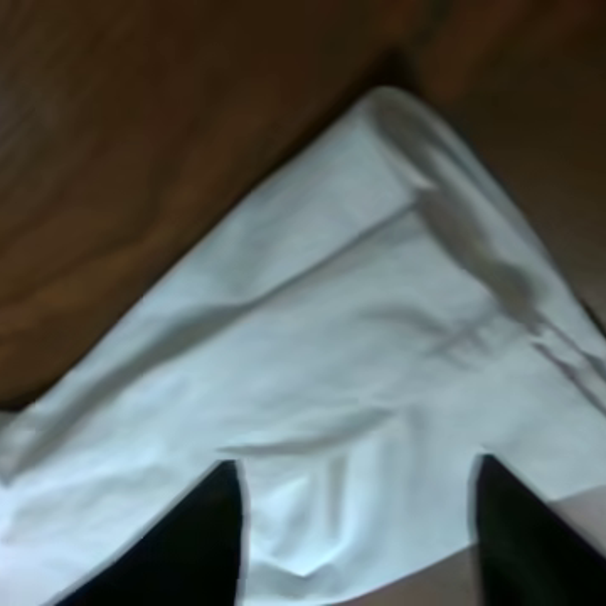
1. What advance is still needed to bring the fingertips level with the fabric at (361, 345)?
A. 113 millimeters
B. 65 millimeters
A. 113 millimeters
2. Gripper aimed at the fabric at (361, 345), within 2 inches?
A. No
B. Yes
B. Yes
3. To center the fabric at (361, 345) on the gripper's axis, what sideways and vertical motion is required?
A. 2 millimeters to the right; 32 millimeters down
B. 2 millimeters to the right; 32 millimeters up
A. 2 millimeters to the right; 32 millimeters down
